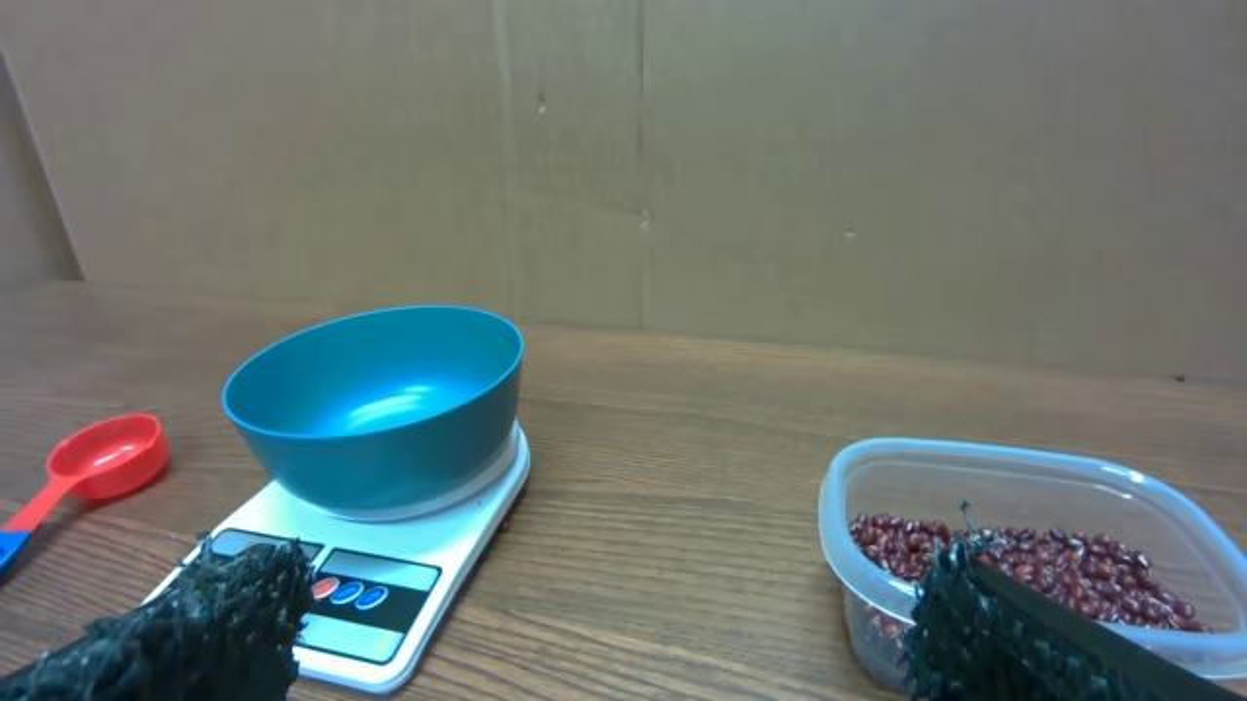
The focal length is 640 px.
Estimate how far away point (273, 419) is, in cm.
38.0
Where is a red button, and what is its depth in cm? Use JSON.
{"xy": [326, 585], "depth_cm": 32.2}
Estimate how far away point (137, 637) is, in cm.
6.3
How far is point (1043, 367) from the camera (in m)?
0.56
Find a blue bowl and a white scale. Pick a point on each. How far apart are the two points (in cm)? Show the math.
Blue bowl: pixel (371, 405), depth ~ 43.4 cm
White scale: pixel (392, 565), depth ~ 33.0 cm
Offset across the image ~ 9.0 cm
Depth offset = 43.4 - 33.0 = 10.4 cm
Total distance = sqrt(offset across the image**2 + depth offset**2) = sqrt(9.0**2 + 10.4**2) = 13.8 cm
